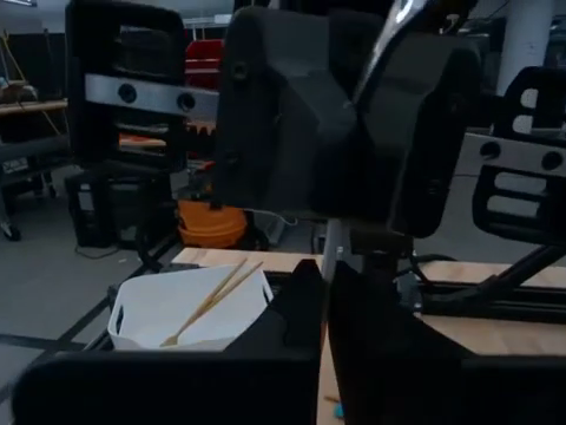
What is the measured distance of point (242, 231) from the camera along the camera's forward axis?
2690mm

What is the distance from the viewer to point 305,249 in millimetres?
2650

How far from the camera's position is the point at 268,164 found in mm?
118

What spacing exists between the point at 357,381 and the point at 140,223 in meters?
2.855

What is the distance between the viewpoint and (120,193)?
2.709 meters

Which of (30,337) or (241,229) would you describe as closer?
(30,337)

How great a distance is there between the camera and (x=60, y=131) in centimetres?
340.7

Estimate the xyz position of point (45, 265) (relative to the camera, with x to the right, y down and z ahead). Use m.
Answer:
(-1.603, 0.354, 2.598)

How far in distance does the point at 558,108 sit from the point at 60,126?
3.930 m

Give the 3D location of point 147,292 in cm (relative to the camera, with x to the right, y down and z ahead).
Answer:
(-19.0, 11.2, 54.2)

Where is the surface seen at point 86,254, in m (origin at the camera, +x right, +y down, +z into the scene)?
(-1.398, 0.299, 2.742)

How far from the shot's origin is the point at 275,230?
9.708ft

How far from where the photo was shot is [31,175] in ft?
10.697

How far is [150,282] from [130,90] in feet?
1.508

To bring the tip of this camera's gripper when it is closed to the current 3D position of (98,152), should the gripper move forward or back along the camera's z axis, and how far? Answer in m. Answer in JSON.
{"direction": "forward", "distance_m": 0.034}

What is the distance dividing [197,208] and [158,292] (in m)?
2.121

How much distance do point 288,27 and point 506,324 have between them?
22.89 inches

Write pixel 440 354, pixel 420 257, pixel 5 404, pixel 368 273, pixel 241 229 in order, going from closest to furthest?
pixel 440 354
pixel 368 273
pixel 420 257
pixel 5 404
pixel 241 229

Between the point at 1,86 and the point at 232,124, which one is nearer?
the point at 232,124

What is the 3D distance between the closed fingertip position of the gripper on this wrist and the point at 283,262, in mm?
626

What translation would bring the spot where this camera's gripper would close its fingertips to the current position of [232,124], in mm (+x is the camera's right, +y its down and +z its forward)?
(-28, -47, 7)

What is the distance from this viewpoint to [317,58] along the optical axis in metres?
0.110

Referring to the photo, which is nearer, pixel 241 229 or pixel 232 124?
pixel 232 124

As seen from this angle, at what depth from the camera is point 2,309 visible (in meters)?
2.110

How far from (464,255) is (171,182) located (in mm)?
2305

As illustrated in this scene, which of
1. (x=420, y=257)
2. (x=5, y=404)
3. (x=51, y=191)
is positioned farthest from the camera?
(x=51, y=191)

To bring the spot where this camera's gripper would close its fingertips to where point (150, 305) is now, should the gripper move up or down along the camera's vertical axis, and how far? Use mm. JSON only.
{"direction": "down", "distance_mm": 109}
